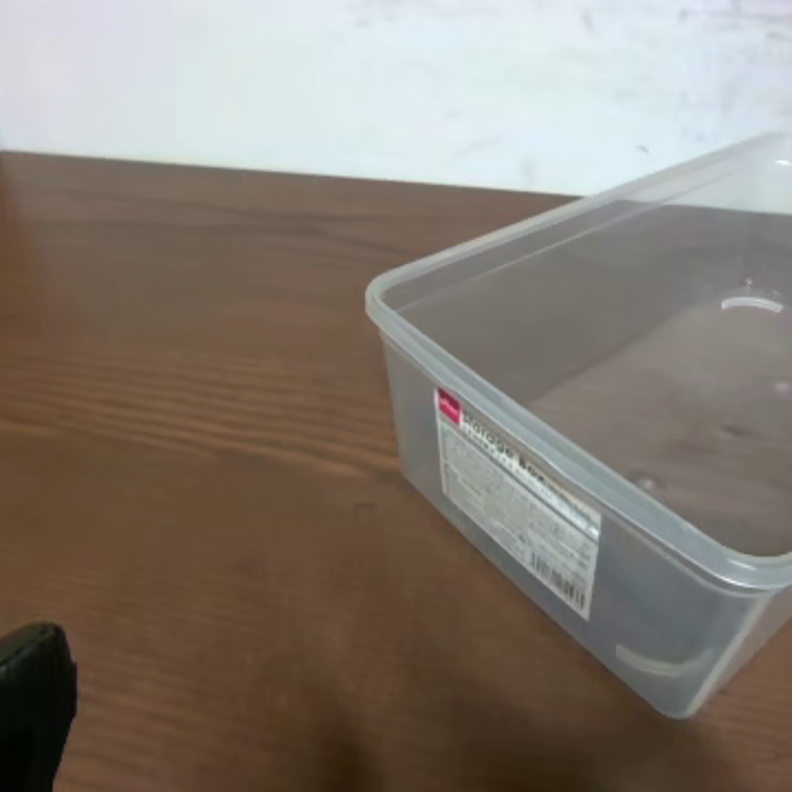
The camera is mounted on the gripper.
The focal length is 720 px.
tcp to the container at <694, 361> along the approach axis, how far Approximately 31.1 centimetres.
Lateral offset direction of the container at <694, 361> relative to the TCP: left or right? Right.
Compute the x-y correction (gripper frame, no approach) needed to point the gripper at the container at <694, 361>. Right 13.4 centimetres and down 9.2 centimetres.
